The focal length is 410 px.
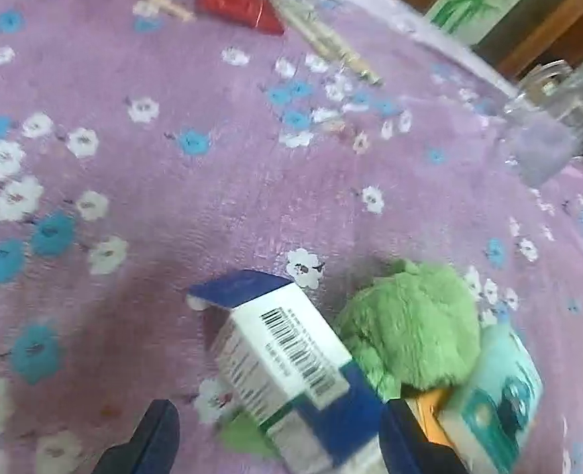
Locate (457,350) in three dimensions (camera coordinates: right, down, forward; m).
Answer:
(0.073, 0.047, 0.165)

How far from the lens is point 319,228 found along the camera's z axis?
237 millimetres

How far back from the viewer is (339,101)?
1.059 feet

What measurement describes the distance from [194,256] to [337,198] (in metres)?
0.105

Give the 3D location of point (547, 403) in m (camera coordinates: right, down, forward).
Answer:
(0.205, 0.123, 0.261)

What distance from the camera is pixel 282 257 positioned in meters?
0.215

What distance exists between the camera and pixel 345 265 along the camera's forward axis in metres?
0.232

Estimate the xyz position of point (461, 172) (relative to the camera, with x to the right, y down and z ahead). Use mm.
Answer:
(159, -65, 363)

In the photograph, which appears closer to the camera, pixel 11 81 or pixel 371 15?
pixel 11 81

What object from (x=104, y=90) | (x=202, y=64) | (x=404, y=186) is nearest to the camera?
(x=104, y=90)

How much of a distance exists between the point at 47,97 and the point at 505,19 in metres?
0.977

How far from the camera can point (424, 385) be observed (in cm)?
16.3

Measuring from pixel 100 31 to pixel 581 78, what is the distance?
18.90 inches

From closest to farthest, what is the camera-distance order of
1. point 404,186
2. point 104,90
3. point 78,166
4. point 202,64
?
point 78,166
point 104,90
point 202,64
point 404,186

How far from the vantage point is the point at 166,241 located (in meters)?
0.188

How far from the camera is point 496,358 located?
0.604 ft

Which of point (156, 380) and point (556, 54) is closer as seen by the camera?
point (156, 380)

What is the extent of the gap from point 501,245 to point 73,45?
373 mm

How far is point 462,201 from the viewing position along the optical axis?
335 millimetres

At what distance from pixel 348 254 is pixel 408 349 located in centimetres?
9.0

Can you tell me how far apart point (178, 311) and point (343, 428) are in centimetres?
8.7

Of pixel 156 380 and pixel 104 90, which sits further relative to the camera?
pixel 104 90
